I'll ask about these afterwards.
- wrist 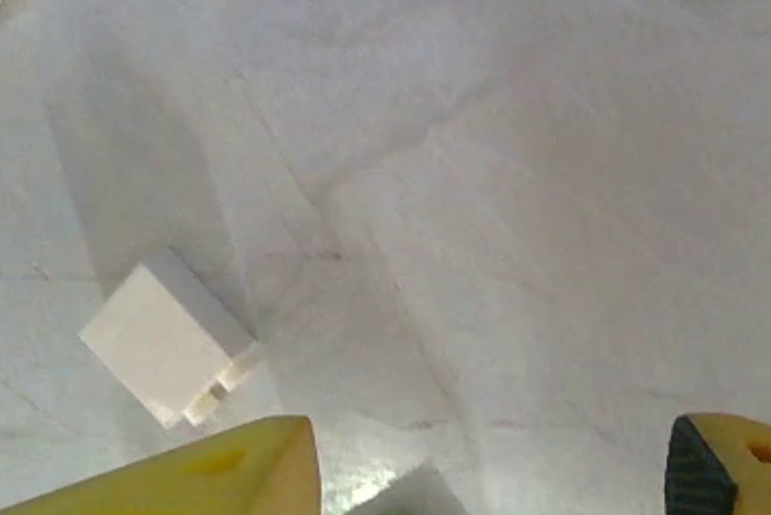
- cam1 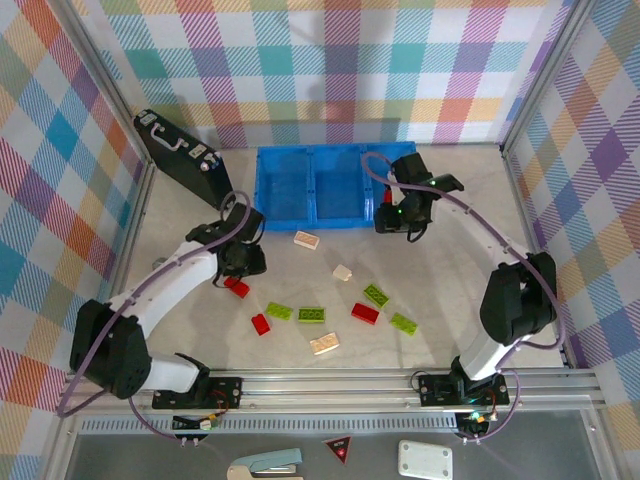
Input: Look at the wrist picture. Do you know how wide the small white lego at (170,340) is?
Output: 1.8 inches
